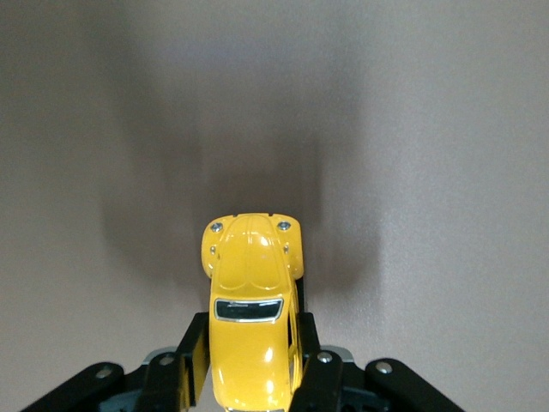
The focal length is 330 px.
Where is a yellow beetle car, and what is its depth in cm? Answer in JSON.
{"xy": [252, 255], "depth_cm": 13.6}
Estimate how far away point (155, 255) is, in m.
0.171
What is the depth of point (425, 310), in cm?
16.3
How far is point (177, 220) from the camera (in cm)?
16.7
